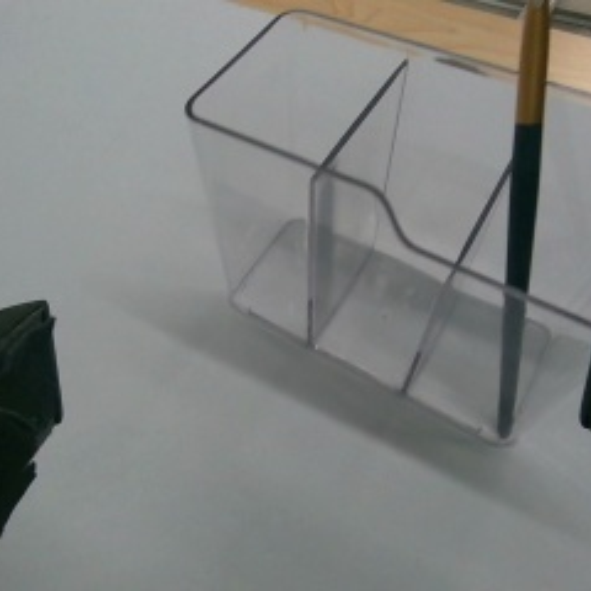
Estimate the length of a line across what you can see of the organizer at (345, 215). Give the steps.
Real size ~ 11.4 cm
Edge pixels: (342, 362), (485, 64)
Apparent size = sqrt((485 - 342)**2 + (362 - 64)**2) = 331 px
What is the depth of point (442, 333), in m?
0.16
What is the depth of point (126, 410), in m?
0.21
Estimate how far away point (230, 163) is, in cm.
15.3
